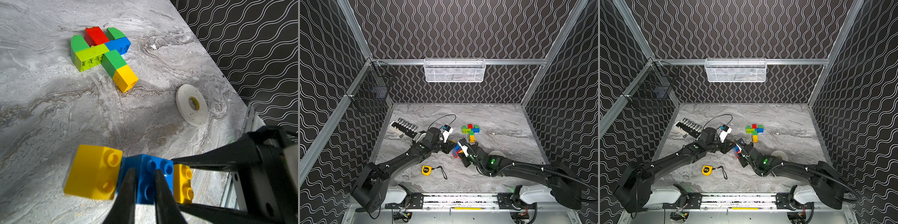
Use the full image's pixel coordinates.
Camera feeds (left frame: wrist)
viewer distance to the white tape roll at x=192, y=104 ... 37.6 centimetres
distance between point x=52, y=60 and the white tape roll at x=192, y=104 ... 34.7 centimetres
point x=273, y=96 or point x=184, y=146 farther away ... Point x=273, y=96
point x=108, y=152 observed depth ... 9.6 centimetres
